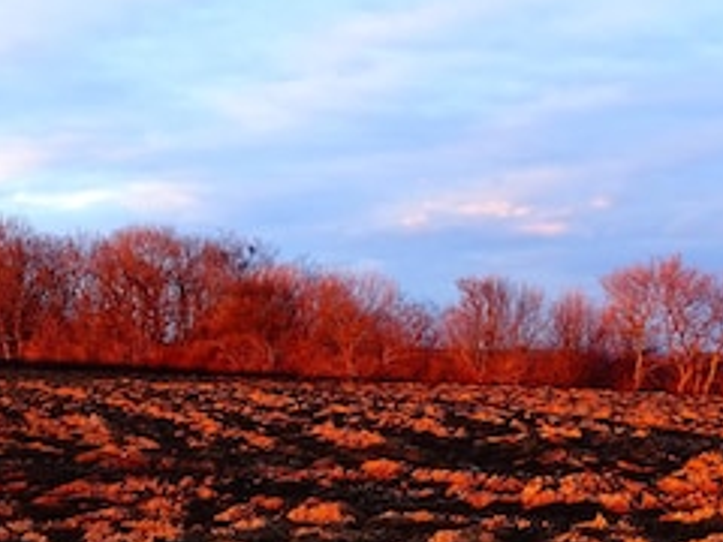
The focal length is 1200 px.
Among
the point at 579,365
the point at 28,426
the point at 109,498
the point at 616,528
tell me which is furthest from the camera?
the point at 579,365

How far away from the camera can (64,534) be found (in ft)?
40.9

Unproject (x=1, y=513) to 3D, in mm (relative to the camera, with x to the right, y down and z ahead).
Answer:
(-4253, 2901, 13762)

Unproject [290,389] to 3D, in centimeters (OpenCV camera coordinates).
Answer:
(-219, 364, 3671)

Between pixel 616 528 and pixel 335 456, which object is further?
pixel 335 456

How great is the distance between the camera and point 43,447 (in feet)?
66.6

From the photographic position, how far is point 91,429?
2294 centimetres

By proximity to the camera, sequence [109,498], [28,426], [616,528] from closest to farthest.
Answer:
1. [616,528]
2. [109,498]
3. [28,426]

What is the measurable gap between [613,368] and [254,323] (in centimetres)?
2052

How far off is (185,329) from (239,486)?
63364 mm

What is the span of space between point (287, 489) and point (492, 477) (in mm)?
2782

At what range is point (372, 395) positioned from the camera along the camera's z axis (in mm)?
34857

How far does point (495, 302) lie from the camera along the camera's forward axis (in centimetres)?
7208

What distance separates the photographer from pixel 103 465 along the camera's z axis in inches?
718

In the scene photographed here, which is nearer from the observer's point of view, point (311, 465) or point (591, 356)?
point (311, 465)

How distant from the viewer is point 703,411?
1325 inches

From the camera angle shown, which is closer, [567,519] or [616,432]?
[567,519]

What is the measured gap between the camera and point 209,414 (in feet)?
86.8

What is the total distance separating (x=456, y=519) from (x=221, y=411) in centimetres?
1476

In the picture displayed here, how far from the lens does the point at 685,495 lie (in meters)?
15.1

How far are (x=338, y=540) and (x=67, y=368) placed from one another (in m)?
40.4

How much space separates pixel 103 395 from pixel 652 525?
2077 cm

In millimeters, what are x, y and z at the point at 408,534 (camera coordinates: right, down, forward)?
(447, 2689, 12496)
